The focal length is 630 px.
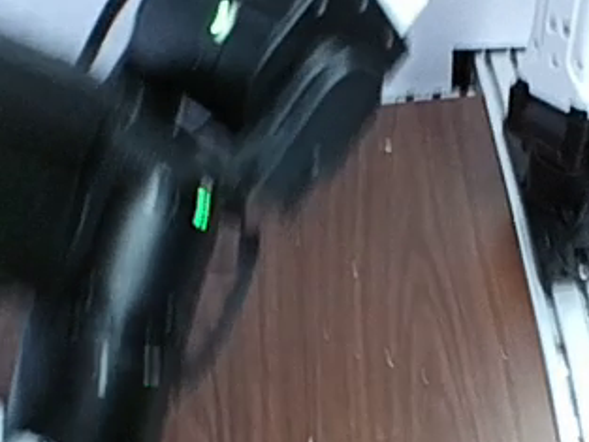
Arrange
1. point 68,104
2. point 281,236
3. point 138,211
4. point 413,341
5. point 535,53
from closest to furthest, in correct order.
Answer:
point 68,104 < point 138,211 < point 535,53 < point 413,341 < point 281,236

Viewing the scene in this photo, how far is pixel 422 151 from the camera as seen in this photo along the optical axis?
609 millimetres

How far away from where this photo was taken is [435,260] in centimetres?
53.0

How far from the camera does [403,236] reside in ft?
1.81

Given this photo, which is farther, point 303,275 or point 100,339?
point 303,275

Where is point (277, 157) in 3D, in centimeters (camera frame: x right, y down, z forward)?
(-0.5, -1.8, 17.5)

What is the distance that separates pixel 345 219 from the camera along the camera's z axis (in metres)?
0.57

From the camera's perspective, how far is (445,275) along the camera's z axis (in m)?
0.52

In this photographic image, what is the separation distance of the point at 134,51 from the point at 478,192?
42.7cm

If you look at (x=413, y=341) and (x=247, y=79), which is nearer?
(x=247, y=79)

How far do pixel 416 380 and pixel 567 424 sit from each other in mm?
120

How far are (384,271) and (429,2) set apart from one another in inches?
12.14

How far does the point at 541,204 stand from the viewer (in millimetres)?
527

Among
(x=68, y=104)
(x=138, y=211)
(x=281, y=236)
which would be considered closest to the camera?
(x=68, y=104)

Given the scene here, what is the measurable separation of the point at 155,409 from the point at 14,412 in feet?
0.16

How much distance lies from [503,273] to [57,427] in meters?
0.41

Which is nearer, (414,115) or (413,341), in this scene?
(413,341)

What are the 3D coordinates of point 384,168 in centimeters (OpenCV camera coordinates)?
(8.6, -5.1, 60.3)

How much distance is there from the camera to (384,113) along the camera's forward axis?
25.65 inches

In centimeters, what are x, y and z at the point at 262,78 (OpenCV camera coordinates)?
(-0.9, -3.9, 17.0)

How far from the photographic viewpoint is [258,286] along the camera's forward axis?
21.61 inches

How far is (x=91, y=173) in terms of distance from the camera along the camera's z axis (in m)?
0.17

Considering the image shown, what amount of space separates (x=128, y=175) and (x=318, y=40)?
0.216 feet
